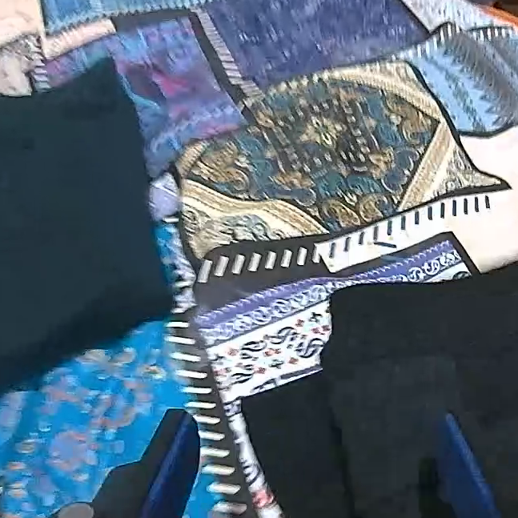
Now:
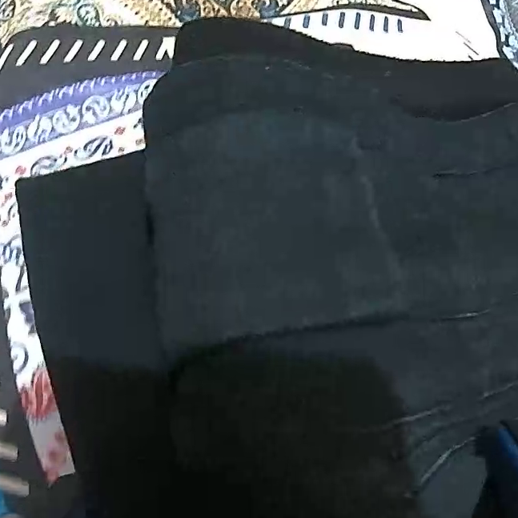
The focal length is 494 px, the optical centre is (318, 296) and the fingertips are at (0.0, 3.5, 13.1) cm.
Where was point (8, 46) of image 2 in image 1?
[206, 260]
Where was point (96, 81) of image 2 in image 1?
[277, 287]
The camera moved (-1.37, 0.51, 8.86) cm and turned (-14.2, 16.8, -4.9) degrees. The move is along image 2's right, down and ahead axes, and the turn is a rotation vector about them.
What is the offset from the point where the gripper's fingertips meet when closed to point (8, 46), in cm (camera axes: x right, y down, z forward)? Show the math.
In image 1: (206, 260)
Lens distortion: too large to triangulate
Depth by eye ≈ 15.3 cm
Right of the camera ≈ -12.7 cm
Down from the camera ≈ -10.3 cm
From the fingertips = (right, down, depth) - fingertips = (-12.7, -10.3, 15.3) - (0.0, 3.5, 13.1) = (-12.7, -13.8, 2.2) cm
Between the fingers? no
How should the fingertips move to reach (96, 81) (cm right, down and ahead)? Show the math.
In image 1: (277, 287)
Lens distortion: too large to triangulate
Depth by eye ≈ 16.1 cm
Right of the camera ≈ -8.4 cm
Down from the camera ≈ -8.2 cm
From the fingertips = (right, down, depth) - fingertips = (-8.4, -8.2, 16.1) - (0.0, 3.5, 13.1) = (-8.4, -11.7, 3.0) cm
Between the fingers? no
